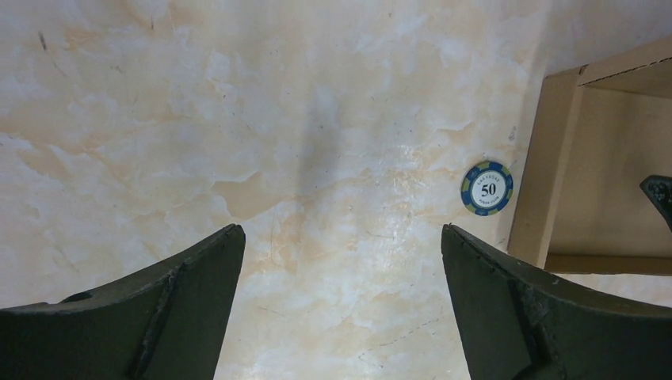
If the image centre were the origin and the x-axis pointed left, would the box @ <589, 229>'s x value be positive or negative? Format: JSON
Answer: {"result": "negative"}
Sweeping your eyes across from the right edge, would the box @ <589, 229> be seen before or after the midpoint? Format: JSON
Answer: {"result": "before"}
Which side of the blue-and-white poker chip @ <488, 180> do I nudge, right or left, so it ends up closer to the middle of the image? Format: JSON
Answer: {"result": "right"}
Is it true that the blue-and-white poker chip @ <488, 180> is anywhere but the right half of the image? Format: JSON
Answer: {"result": "no"}
